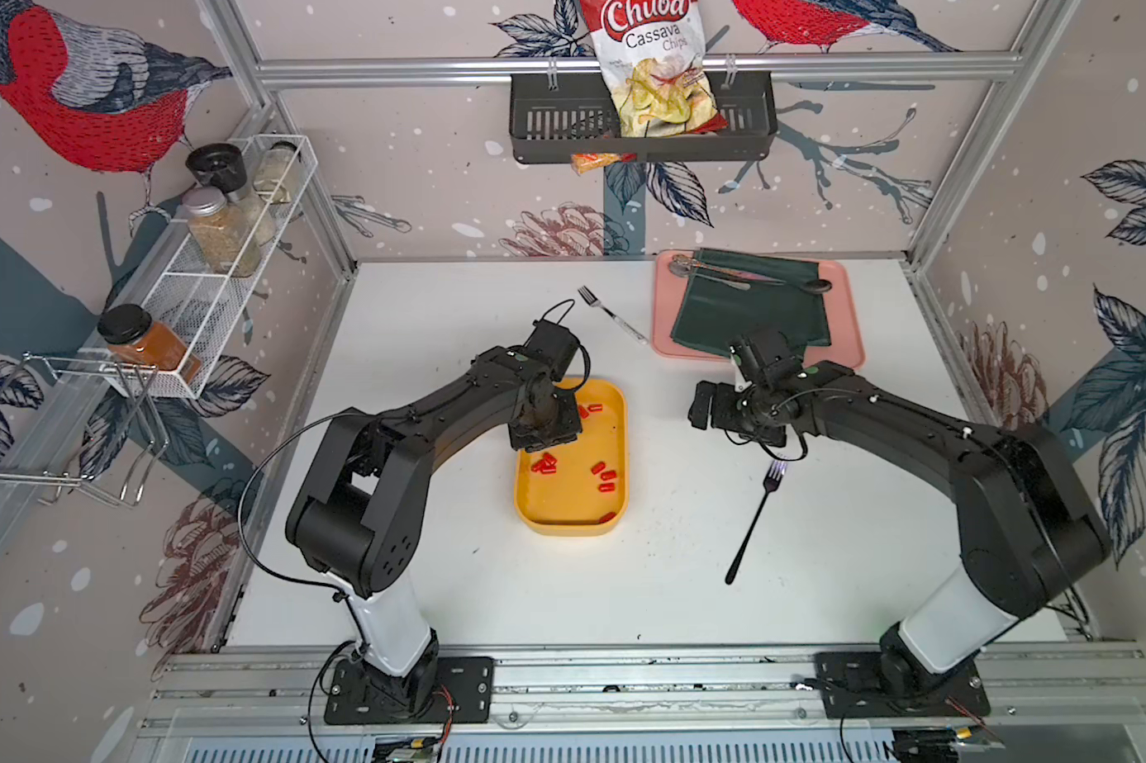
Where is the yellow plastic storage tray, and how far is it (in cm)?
(578, 487), 91.7 cm
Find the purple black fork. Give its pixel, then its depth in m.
(776, 472), 0.928 m
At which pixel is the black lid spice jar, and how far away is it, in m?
(221, 164), 0.748 m
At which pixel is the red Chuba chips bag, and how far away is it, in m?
(645, 15), 0.830 m
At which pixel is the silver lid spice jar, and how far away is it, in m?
(216, 225), 0.722 m
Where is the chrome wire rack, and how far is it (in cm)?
(58, 428), 58.3 cm
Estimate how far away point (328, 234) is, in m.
1.20
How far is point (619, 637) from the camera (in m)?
0.79
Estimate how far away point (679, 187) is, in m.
1.18
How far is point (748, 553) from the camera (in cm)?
85.7
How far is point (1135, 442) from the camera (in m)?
0.78
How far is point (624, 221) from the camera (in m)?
1.23
